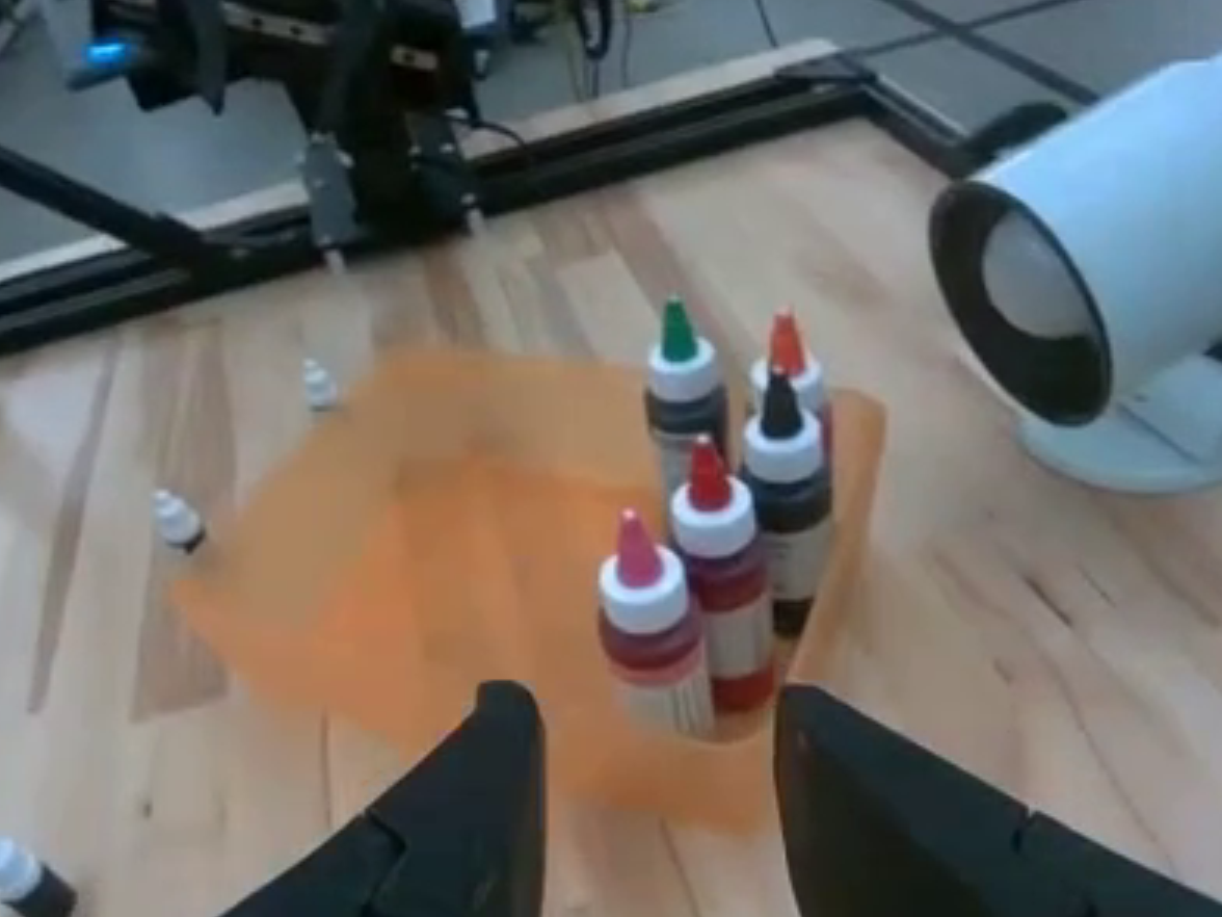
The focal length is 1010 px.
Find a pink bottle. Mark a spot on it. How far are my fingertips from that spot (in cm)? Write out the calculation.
Where the fingertips would meet: at (661, 720), depth ≈ 10.9 cm
Pink bottle: at (646, 625), depth ≈ 31.8 cm
Ahead = object depth − fingertip depth = 31.8 − 10.9 = 20.9 cm
Right of the fingertips ≈ 1.6 cm
Down from the fingertips ≈ 0.6 cm
Straight-line distance = √(ahead² + right² + down²) = √(20.9² + 1.6² + 0.6²) = 21.0 cm
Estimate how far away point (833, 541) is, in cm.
38.4
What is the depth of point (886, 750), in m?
0.087
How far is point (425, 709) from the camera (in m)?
0.383
